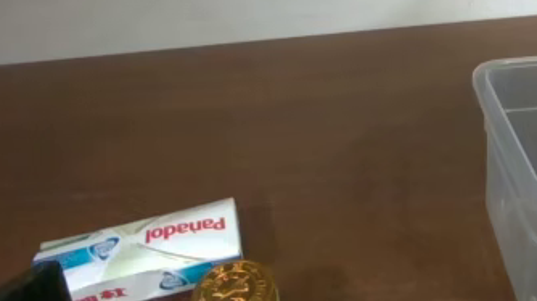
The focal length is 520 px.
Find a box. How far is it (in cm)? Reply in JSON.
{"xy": [131, 263], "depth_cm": 29.6}
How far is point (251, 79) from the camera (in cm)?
54.8
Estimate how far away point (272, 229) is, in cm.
35.2
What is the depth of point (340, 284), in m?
0.305
